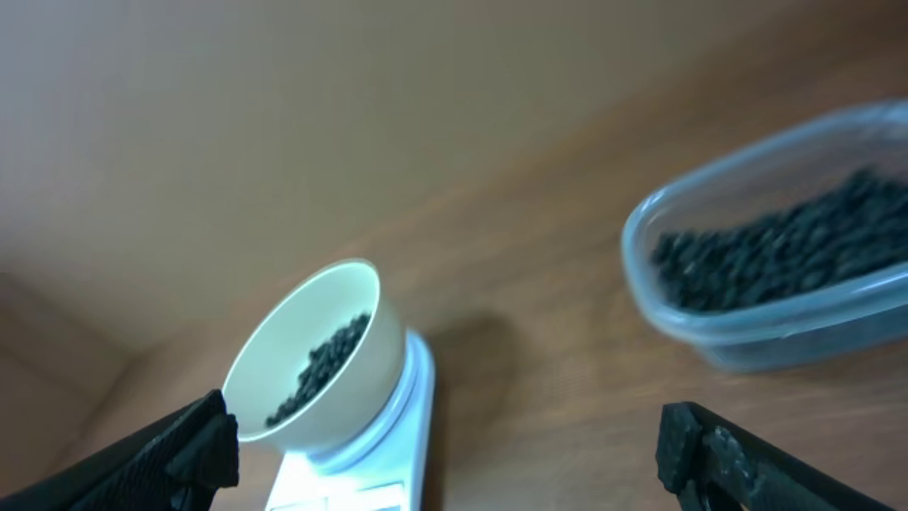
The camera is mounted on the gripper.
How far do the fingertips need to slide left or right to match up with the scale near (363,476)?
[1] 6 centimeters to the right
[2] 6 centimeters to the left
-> [2]
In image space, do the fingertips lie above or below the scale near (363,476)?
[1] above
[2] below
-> [1]
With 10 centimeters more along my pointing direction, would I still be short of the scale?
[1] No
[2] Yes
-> [2]
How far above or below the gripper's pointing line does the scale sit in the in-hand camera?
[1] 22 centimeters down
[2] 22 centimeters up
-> [1]
